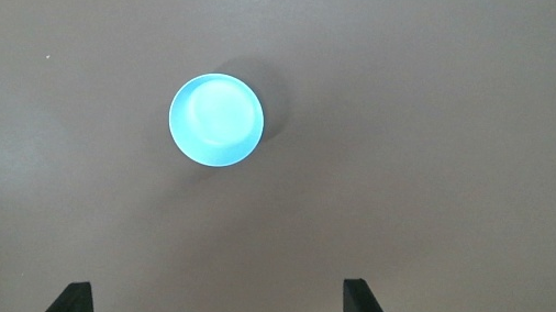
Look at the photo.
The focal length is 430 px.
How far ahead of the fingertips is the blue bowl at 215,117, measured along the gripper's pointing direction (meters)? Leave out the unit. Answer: 0.420
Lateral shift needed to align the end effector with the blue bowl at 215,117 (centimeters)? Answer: 2.7 left
